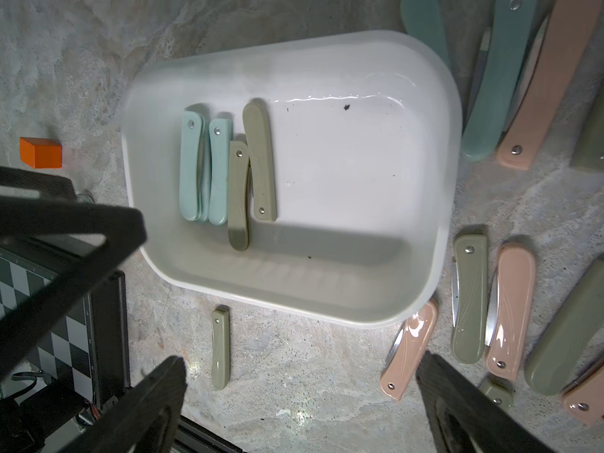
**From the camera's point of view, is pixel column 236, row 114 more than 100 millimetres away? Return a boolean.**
true

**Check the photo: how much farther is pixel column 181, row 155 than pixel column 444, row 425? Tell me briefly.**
About 165 millimetres.

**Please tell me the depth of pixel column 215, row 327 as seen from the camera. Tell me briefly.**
Close to 287 millimetres.

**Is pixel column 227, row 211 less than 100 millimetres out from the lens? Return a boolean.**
false

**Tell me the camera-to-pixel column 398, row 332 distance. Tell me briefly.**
Around 230 millimetres.

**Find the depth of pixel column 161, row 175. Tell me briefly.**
It's 244 millimetres away.

